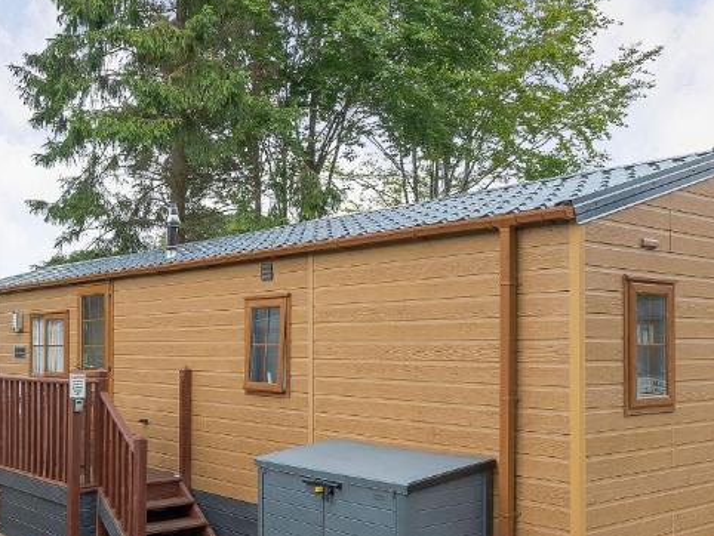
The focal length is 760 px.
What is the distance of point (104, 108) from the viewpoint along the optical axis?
15955 mm

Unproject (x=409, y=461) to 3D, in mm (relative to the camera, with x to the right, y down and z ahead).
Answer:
(319, 1263, 4954)

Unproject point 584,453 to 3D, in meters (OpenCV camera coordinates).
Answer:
(1.29, 1.09, 4.58)

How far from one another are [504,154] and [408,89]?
441cm

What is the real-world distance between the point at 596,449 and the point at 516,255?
126cm

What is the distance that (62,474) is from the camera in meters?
6.70

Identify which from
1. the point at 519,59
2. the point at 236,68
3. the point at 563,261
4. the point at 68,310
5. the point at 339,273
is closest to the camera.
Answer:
the point at 563,261

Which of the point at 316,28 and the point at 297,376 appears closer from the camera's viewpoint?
the point at 297,376

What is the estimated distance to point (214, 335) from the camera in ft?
23.9

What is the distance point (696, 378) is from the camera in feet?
18.3

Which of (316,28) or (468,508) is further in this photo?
(316,28)

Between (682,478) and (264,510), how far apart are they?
111 inches

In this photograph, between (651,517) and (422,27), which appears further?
(422,27)

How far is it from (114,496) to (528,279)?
4.06 metres

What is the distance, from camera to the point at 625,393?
4.92 metres

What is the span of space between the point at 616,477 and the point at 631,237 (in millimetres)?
1498

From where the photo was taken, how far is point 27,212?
54.8 ft

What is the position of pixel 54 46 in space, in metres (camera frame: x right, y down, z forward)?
(-6.56, -4.75, 16.00)

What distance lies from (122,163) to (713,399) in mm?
14003

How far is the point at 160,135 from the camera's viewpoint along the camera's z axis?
15.0 m

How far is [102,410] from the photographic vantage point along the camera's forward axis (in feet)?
21.8

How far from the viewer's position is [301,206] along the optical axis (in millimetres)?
17165

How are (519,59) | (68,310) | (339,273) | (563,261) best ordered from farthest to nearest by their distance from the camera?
(519,59) → (68,310) → (339,273) → (563,261)
